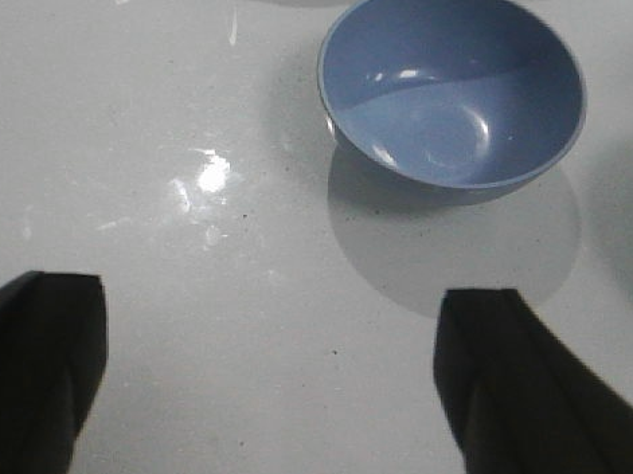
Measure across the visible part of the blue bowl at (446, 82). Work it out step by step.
Physical span ≈ 13.4 cm
Edge pixels: (324, 41), (576, 133)
Span in pixels = √((576 - 324)² + (133 - 41)²) = 268 px
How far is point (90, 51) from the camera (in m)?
0.41
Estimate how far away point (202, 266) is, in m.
0.34
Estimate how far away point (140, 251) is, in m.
0.34
